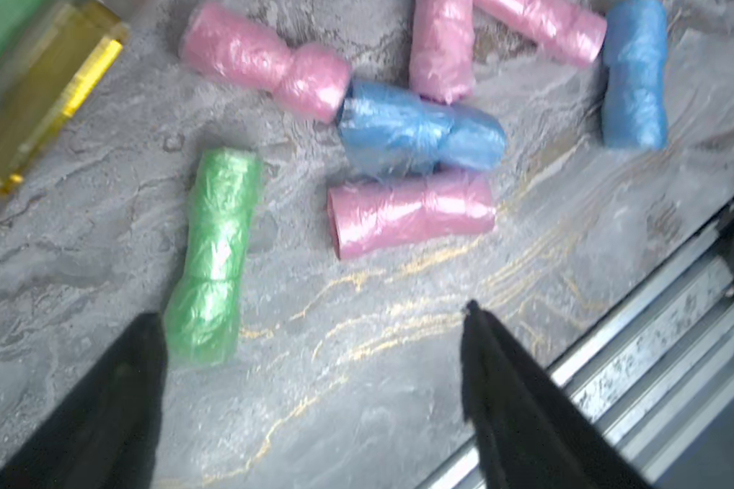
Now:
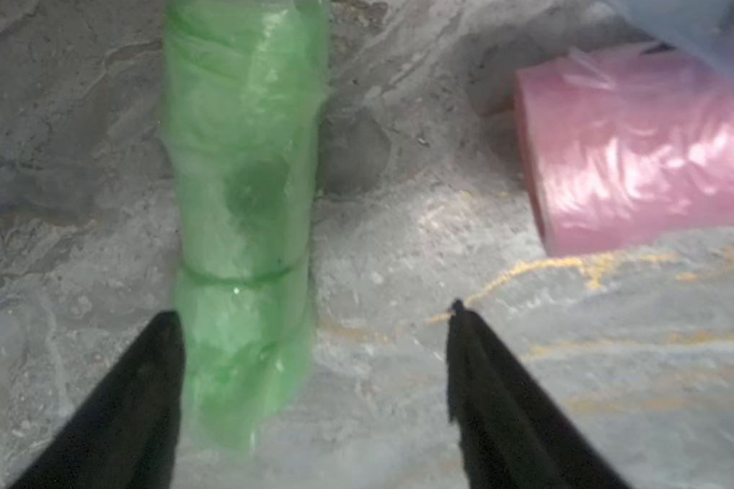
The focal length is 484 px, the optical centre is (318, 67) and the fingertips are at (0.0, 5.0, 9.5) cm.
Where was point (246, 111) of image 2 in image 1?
[235, 198]
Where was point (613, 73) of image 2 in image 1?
[357, 187]
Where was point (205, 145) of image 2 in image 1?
[216, 211]
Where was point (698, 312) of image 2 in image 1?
[395, 296]
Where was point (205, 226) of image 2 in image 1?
[208, 251]
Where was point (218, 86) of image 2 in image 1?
[226, 187]
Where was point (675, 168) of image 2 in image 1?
[374, 218]
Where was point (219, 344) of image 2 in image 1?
[204, 315]
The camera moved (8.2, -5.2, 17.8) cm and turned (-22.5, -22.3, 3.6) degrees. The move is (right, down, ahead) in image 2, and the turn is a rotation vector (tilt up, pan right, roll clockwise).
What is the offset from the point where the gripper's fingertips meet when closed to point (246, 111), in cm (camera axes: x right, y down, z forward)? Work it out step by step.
Match in image 1: (235, 198)
Lens distortion: small
Without the rotation = (235, 198) rotated by (22.5, 22.3, -3.6) degrees = (430, 1)
Disparity in x = 430 − 246 = 184 px
Pixels from centre = 430 − 318 = 112 px
Depth = (focal length × move right − pixels from centre × move ahead) ÷ disparity = (484 × 8.2 − 112 × 17.8) ÷ 184 = (3968.8 − 1993.6) ÷ 184 = 1975.2 ÷ 184 = 10.7 cm
Right of the camera = (x − centre x) × depth ÷ focal length = (246 − 318) × 10.7 ÷ 484 = -1.6 cm
Down from the camera = (y − centre y) × depth ÷ focal length = (111 − 67) × 10.7 ÷ 484 = 1.0 cm
Offset = (right, down, depth) − fingertips = (-1.6, 1.0, 10.7) − (0.0, 5.0, 9.5) = (-1.6, -4.0, 1.2) cm
Between the fingers? no
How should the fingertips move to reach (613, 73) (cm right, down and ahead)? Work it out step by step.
Match in image 1: (357, 187)
Lens distortion: small, but non-square pixels can throw off triangulation
Depth ≈ 9.9 cm
Right of the camera = (x − centre x) × depth ÷ focal length = (613 − 318) × 9.9 ÷ 484 = 6.0 cm
Down from the camera = (y − centre y) × depth ÷ focal length = (73 − 67) × 9.9 ÷ 484 = 0.1 cm
Offset = (right, down, depth) − fingertips = (6.0, 0.1, 9.9) − (0.0, 5.0, 9.5) = (6.0, -4.9, 0.4) cm
Between the fingers? no
